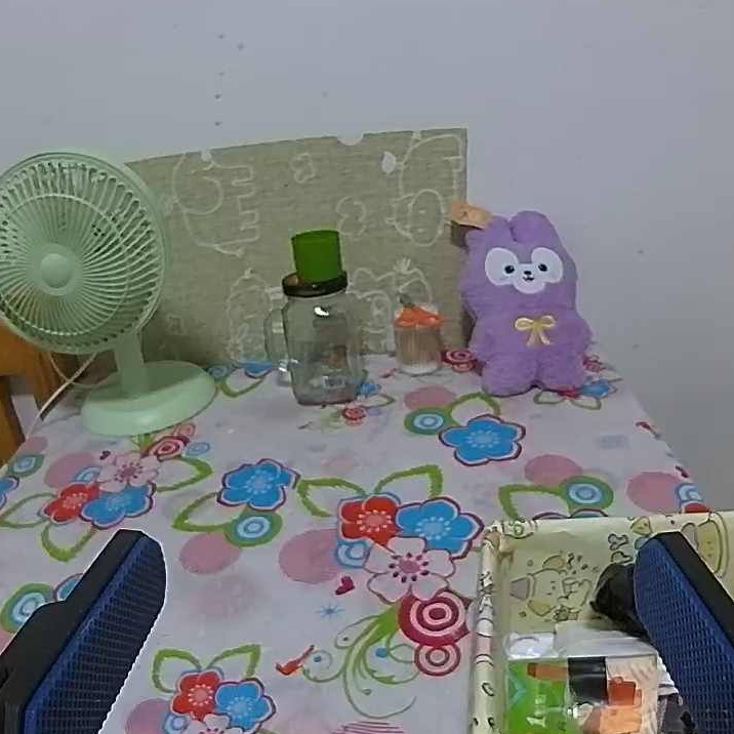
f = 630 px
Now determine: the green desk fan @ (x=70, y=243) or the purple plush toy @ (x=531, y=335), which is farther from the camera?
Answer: The purple plush toy
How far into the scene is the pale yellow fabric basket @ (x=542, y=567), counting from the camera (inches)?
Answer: 13.7 inches
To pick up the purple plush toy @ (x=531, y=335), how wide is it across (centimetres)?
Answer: 12.0 centimetres
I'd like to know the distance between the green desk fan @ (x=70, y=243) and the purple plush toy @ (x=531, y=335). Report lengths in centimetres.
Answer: 48.9 centimetres
